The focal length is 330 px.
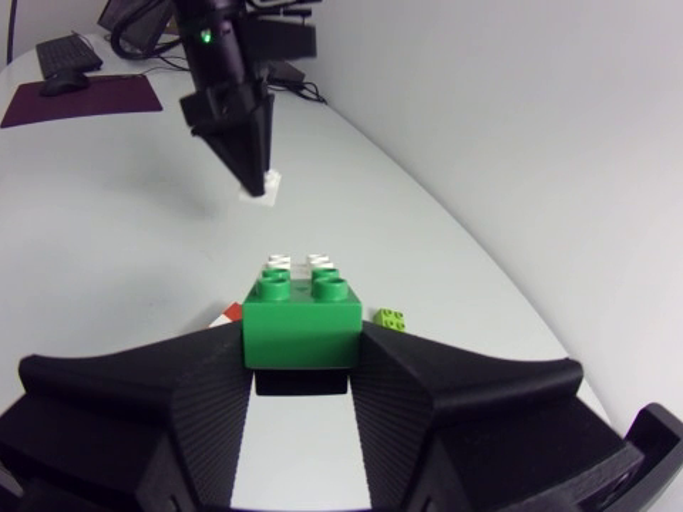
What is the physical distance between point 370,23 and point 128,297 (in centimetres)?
89.7

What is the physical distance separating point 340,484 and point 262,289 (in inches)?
9.41

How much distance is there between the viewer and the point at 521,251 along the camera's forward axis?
61.8cm

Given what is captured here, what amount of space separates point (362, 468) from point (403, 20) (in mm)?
916

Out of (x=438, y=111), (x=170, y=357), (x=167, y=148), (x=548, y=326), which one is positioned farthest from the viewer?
(x=438, y=111)

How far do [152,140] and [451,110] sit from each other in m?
0.625

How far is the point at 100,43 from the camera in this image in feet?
2.308

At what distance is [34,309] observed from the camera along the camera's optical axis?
195 mm

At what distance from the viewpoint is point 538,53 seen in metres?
0.471

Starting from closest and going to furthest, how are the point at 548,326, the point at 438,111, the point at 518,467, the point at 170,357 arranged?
1. the point at 518,467
2. the point at 170,357
3. the point at 548,326
4. the point at 438,111

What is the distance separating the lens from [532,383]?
0.135 feet

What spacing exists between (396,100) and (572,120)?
1.482ft

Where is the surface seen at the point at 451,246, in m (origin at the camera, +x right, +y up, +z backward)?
(0.216, 0.016, -0.608)

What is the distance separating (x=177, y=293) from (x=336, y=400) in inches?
7.39

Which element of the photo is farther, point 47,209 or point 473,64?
point 473,64

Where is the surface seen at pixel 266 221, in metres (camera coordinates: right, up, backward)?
(-0.101, 0.047, -0.428)

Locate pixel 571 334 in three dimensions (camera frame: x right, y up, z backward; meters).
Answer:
(0.496, -0.173, -0.551)

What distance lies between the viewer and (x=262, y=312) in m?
0.082

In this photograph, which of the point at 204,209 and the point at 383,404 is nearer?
the point at 383,404

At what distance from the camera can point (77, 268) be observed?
24.7cm

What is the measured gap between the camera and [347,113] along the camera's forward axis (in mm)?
892

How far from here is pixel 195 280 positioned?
0.312 meters

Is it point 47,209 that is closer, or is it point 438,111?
point 47,209
